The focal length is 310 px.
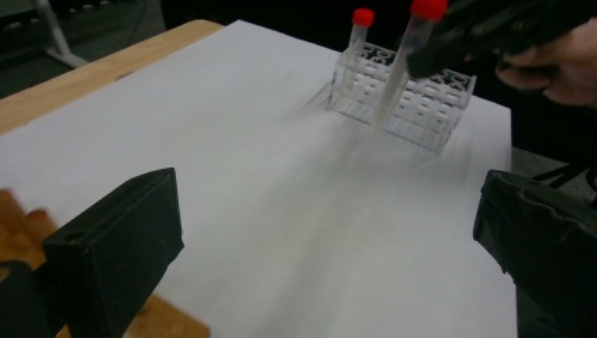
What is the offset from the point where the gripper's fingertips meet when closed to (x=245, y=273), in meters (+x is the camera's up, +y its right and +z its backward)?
(-0.074, -0.051, -0.126)

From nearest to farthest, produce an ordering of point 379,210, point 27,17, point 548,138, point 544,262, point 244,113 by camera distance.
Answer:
point 544,262 < point 379,210 < point 244,113 < point 548,138 < point 27,17

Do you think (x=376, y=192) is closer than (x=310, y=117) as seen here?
Yes

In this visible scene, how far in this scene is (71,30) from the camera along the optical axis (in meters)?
1.765

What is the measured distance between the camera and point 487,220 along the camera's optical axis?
81 millimetres

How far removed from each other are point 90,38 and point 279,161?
195.1 cm

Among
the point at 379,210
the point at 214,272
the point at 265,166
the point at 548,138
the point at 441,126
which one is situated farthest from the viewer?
the point at 548,138

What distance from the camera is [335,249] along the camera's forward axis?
26.4 cm

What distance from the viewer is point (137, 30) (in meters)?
1.857

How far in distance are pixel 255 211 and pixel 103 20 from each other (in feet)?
7.313

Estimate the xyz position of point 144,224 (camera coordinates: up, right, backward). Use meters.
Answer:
(-0.013, -0.036, -0.072)

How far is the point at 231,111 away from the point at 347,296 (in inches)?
10.07

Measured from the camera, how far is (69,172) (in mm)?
288

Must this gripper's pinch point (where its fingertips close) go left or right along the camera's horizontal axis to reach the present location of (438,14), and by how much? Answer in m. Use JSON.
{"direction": "right", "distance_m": 0.082}

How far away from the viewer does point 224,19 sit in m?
1.385

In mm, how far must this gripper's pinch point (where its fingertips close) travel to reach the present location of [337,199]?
194

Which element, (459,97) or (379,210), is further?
(459,97)

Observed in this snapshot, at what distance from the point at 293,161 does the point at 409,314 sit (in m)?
0.181

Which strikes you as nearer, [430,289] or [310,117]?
[430,289]

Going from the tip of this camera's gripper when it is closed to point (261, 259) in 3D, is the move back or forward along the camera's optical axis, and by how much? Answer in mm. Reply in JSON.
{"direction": "forward", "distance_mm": 136}

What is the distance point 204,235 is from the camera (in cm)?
25.9

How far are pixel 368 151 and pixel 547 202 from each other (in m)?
0.298

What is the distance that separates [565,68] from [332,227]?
224 millimetres

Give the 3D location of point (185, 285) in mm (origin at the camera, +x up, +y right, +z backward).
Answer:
(-86, -85, -228)

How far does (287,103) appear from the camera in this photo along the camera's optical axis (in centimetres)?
41.1

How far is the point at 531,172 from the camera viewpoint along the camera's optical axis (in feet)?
3.931

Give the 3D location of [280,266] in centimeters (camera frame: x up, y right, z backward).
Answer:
(-7.9, -1.4, -24.7)
